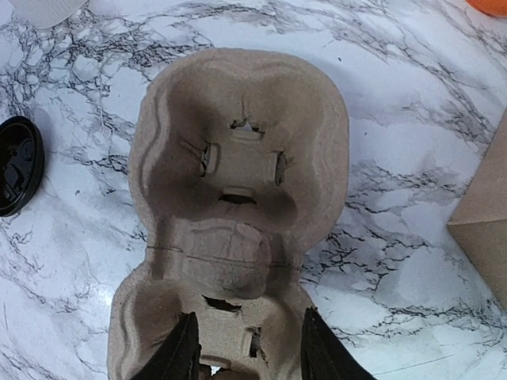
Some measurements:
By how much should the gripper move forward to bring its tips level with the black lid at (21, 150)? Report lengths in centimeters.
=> 12 centimeters
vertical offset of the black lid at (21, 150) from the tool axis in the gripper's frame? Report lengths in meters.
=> 0.04 meters up
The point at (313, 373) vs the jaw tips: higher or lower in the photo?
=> lower
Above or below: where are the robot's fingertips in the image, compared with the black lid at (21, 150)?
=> below
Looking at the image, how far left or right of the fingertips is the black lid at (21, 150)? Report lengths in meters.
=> 0.21 meters left
